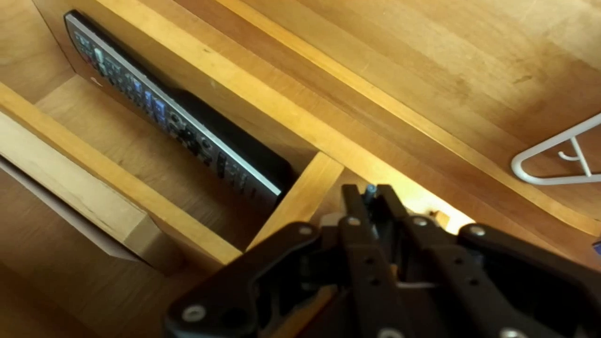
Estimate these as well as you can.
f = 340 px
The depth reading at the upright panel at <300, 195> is 18.8 centimeters.
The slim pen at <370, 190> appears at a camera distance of 16.8 centimeters.
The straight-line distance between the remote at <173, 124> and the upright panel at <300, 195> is 11.1 centimeters.
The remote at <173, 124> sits 23.8 centimeters from the camera.
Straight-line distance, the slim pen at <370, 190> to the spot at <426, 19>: 19.0 centimeters.
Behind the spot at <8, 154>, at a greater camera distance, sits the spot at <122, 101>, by 14.3 centimeters.
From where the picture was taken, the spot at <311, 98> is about 39.4 centimeters away.
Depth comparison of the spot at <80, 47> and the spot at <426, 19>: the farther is the spot at <426, 19>.
